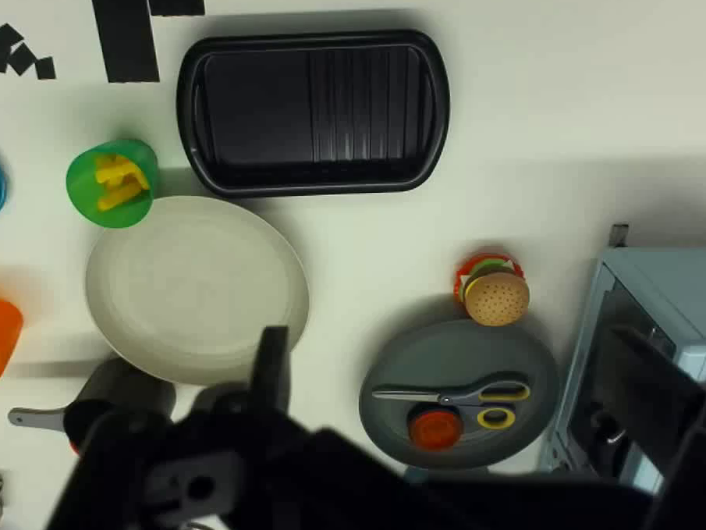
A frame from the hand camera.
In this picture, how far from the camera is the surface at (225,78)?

Approx. 0.538 meters.

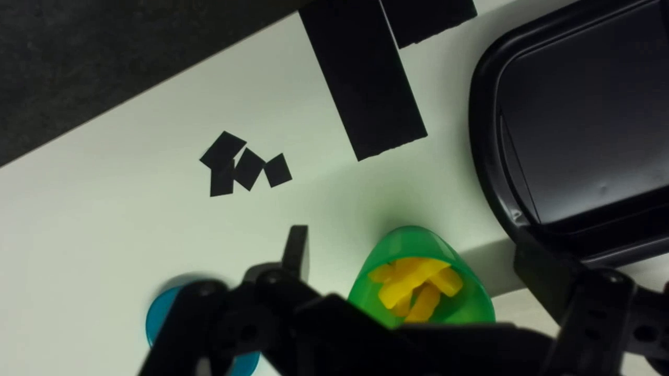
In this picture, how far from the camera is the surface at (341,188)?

Approx. 0.270 meters.

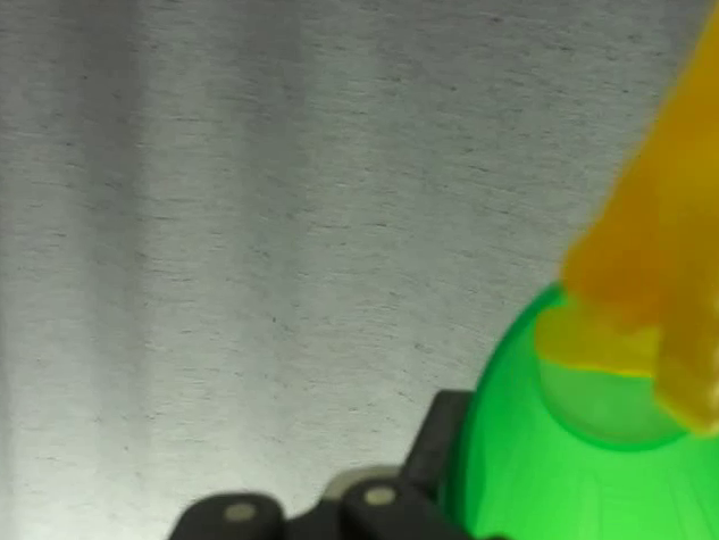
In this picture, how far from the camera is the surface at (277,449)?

Approx. 1.129 meters.

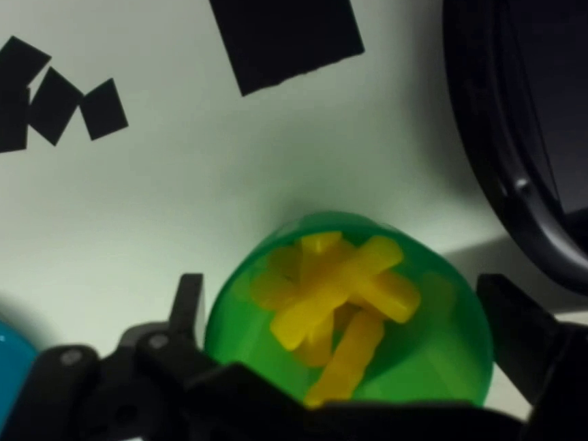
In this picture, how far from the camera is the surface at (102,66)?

Approx. 0.194 meters.

